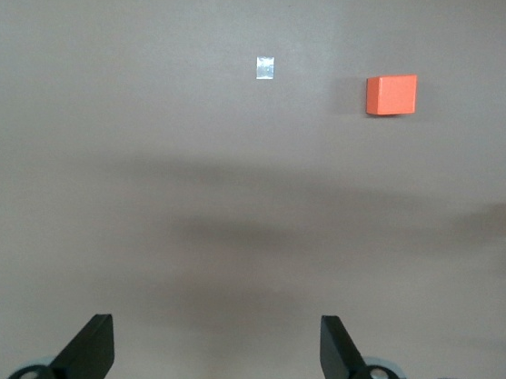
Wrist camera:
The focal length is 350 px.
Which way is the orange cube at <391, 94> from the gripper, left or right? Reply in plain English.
Easy: right.
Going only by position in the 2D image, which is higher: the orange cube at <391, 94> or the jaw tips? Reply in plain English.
In the 2D image, the orange cube at <391, 94> appears higher than the jaw tips.
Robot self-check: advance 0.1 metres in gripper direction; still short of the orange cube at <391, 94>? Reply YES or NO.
YES
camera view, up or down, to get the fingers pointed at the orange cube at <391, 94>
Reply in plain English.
In the picture, up.
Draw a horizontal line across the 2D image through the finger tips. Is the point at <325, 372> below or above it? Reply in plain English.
In the 2D image, the point at <325, 372> is below the finger tips.
